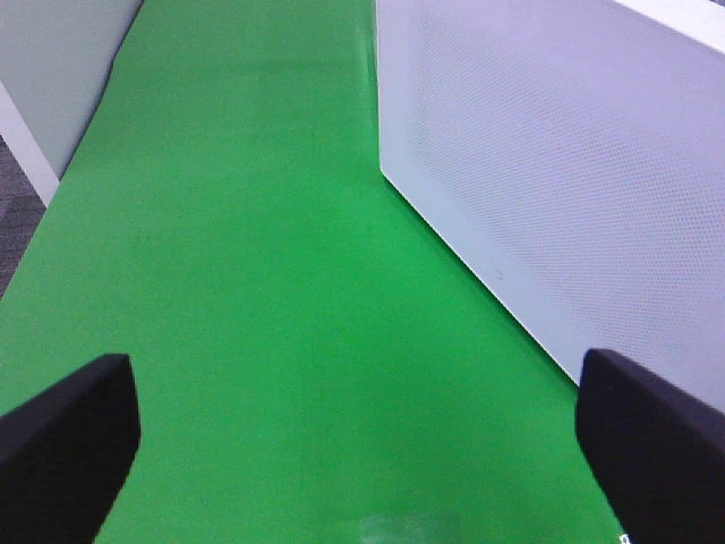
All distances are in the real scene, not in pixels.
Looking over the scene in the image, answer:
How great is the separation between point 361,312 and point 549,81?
0.757 feet

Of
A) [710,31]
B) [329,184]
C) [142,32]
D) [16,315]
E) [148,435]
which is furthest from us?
[142,32]

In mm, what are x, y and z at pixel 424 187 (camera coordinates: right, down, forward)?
(56, -52, 487)

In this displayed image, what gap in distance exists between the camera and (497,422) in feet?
1.259

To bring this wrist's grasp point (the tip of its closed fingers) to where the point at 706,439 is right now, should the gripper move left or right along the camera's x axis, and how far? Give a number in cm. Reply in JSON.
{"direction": "right", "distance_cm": 5.1}

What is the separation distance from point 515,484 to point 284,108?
48.2cm

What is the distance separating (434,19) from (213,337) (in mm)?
287

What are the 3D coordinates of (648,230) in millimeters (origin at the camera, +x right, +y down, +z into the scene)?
(144, -8, 282)

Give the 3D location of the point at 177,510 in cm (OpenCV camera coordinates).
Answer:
(-11.5, 16.5, 35.4)

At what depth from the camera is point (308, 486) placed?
360 millimetres

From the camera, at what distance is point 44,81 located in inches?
23.74

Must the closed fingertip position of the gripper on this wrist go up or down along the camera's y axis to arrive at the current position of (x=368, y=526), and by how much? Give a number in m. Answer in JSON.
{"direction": "down", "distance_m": 0.137}

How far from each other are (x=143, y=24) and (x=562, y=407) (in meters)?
0.786

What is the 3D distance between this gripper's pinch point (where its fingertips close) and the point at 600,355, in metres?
0.050

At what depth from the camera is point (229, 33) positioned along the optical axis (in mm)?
812

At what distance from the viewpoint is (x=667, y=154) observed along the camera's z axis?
0.838 ft

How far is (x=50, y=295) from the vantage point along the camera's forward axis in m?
0.482

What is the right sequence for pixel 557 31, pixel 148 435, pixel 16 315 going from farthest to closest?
pixel 16 315 > pixel 148 435 > pixel 557 31

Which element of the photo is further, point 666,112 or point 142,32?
point 142,32

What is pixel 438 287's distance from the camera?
468 millimetres

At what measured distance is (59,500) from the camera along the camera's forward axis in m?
0.092

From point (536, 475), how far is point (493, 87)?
246mm

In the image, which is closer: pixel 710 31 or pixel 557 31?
pixel 710 31

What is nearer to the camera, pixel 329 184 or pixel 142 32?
pixel 329 184

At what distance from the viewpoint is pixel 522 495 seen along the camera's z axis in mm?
350

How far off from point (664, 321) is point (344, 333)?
8.91 inches

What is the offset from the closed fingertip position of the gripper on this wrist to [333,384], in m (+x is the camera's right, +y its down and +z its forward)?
(-0.020, 0.069, 0.289)
